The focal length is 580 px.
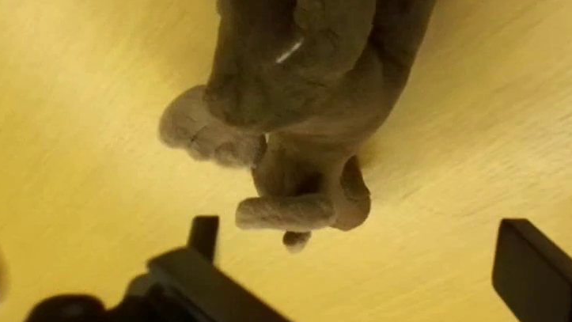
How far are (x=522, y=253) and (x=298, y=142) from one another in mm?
127

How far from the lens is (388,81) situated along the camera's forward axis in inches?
9.34

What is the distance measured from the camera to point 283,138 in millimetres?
270

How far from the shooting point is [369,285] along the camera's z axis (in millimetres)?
420

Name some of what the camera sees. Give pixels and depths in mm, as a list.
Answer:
- toy [297,86]: 194 mm

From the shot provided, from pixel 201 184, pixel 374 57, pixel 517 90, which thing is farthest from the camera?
pixel 201 184

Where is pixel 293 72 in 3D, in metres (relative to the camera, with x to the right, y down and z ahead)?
(0.002, -0.029, 0.190)

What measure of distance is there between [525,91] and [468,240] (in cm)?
11.3

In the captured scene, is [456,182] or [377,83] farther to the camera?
[456,182]

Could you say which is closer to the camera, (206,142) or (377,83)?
(377,83)

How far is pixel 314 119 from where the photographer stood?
0.22 m

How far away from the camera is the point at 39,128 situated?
39.9cm

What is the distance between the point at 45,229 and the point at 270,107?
347 mm

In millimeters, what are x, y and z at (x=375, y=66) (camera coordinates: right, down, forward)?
(34, -36, 227)

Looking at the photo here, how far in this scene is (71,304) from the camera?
10.4 centimetres

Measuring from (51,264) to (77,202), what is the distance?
10.2cm

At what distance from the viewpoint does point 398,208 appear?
1.204 ft

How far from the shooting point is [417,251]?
386mm
